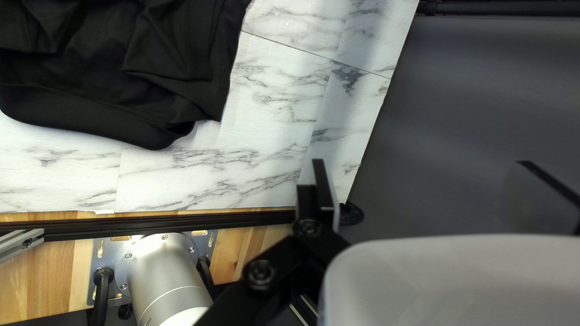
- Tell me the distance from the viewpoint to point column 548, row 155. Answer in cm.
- about 44.7 centimeters
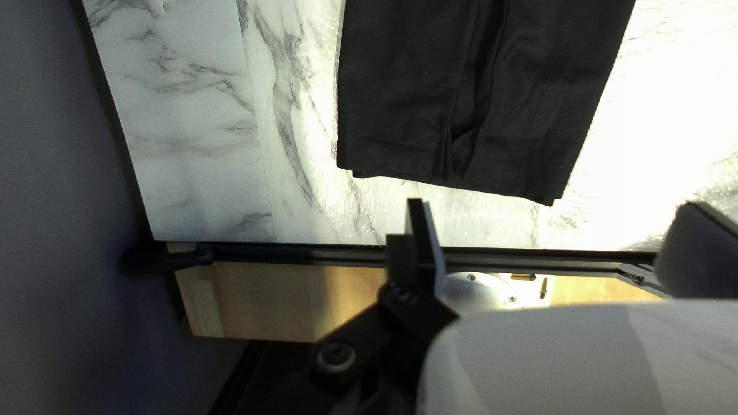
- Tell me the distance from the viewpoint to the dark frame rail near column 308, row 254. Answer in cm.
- about 49.3 centimeters
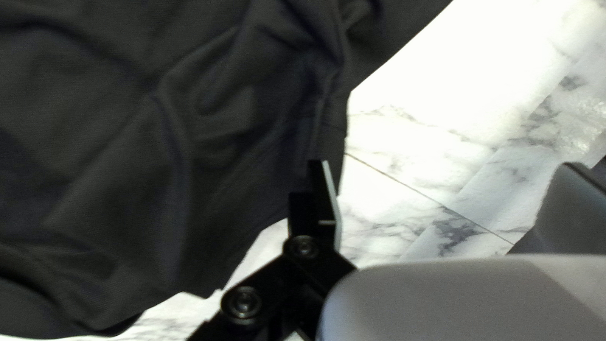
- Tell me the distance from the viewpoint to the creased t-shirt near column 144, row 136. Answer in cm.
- about 17.8 centimeters
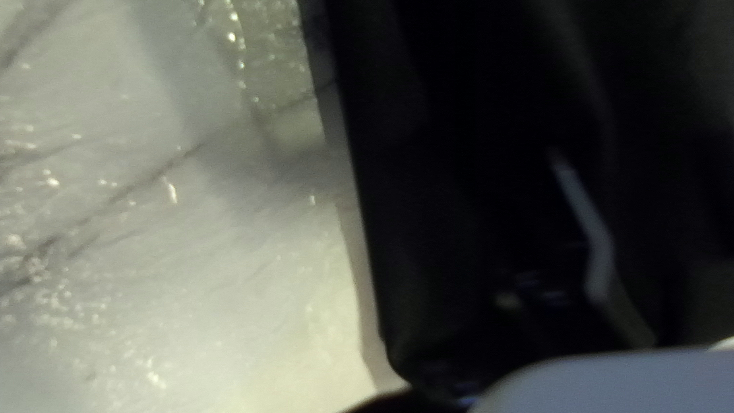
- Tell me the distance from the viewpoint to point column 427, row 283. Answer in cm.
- about 16.7 centimeters
